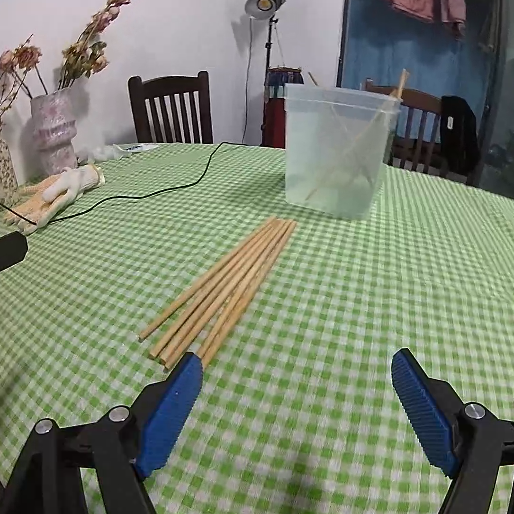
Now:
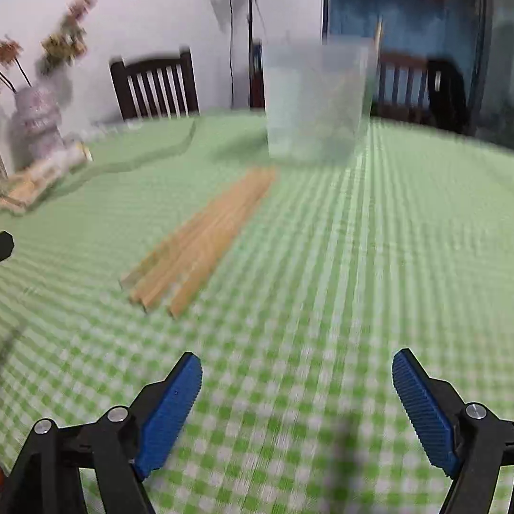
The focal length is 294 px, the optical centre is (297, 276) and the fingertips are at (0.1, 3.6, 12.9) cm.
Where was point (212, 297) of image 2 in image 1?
[231, 361]
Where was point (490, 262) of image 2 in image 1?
[494, 319]
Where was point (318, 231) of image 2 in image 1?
[336, 290]
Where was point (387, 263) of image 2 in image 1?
[400, 325]
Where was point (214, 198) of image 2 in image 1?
[232, 246]
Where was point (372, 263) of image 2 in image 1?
[386, 323]
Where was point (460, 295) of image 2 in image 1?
[464, 355]
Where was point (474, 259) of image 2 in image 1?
[480, 318]
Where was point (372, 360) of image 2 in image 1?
[384, 414]
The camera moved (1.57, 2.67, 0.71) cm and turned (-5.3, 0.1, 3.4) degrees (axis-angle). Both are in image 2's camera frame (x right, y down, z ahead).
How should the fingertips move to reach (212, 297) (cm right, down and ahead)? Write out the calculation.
Match in image 1: (231, 361)
Lens distortion: too large to triangulate
Depth ≈ 20.3 cm
Right of the camera = (x - centre x) * depth / focal length = (212 - 297) * 20.3 / 294 = -5.9 cm
Down from the camera = (y - centre y) * depth / focal length = (297 - 276) * 20.3 / 294 = 1.4 cm
Offset = (right, down, depth) - fingertips = (-5.9, 1.4, 20.3) - (0.1, 3.6, 12.9) = (-6.0, -2.2, 7.4) cm
Would closing now pinch that exact spot? no
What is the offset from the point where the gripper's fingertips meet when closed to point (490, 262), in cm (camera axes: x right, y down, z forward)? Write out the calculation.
Match in image 1: (494, 319)
Lens distortion: too large to triangulate
Depth ≈ 23.5 cm
Right of the camera ≈ 18.4 cm
Down from the camera ≈ -1.3 cm
Offset = (right, down, depth) - fingertips = (18.4, -1.3, 23.5) - (0.1, 3.6, 12.9) = (18.3, -4.9, 10.6) cm
Would closing now pinch that exact spot? no
